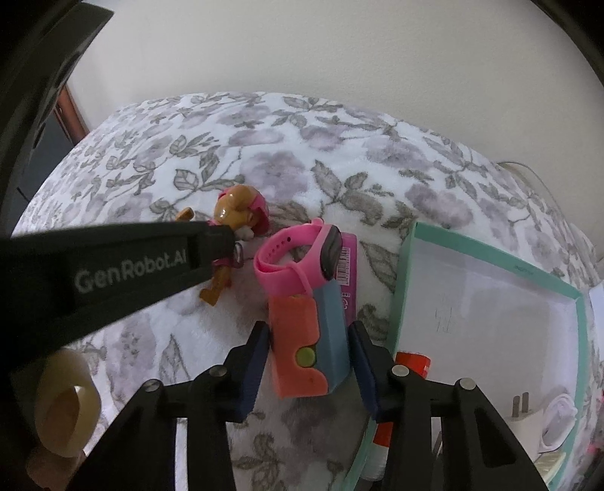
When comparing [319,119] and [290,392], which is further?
[319,119]

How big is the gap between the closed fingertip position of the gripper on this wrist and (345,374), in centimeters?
3.5

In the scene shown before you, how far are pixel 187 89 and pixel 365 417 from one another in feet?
2.03

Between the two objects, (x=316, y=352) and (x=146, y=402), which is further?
(x=316, y=352)

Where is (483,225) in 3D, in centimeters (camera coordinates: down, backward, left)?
(-3.9, -17.3, -17.0)

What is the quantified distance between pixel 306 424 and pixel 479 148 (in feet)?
1.33

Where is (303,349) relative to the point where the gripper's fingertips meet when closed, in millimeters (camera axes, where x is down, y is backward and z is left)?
(4, 21, 3)

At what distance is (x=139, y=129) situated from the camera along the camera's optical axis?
291 mm

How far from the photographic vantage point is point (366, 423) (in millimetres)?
110

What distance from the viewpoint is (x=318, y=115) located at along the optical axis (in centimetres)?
25.5

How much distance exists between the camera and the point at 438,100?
8.96 inches

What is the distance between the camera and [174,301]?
0.478 feet

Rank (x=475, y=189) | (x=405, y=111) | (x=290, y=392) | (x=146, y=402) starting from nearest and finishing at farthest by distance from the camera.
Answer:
(x=146, y=402), (x=290, y=392), (x=475, y=189), (x=405, y=111)

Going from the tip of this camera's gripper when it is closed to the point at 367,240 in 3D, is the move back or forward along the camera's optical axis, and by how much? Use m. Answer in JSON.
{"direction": "forward", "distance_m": 0.036}

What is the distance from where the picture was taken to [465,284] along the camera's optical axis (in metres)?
0.14

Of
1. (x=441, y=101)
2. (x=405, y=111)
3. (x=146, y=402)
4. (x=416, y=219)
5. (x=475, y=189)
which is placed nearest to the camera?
(x=146, y=402)

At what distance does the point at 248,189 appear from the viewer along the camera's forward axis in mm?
139

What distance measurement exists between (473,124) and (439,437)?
37.7cm

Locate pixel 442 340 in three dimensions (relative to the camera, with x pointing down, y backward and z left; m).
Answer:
(0.048, -0.128, -0.089)

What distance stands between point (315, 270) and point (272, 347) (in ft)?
0.15

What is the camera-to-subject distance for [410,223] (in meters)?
0.17

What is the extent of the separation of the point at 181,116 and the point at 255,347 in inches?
15.58

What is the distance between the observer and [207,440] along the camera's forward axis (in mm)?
45

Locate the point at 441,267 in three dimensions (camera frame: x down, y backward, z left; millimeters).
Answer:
(1, -151, -99)

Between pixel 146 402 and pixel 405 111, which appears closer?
pixel 146 402

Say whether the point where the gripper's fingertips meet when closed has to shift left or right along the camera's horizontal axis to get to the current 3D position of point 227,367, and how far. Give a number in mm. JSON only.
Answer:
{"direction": "left", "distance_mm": 31}

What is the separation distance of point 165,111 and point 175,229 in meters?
0.43
